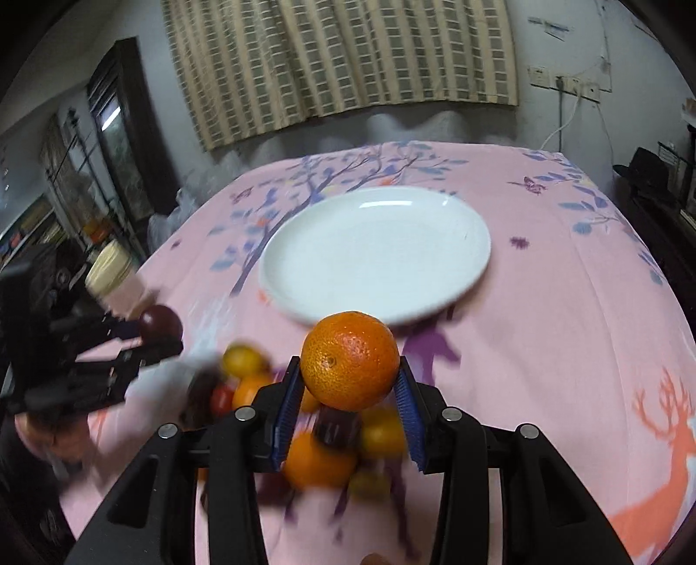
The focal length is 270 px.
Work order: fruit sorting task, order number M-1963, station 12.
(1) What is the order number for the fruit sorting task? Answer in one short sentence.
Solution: The order number is M-1963.
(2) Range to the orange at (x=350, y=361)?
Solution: 10.0cm
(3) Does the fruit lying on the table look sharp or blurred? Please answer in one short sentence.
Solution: The fruit lying on the table looks blurred.
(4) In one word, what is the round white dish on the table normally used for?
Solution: Serving
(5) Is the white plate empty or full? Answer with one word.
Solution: Empty
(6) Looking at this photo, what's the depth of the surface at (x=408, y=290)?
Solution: 25.6cm
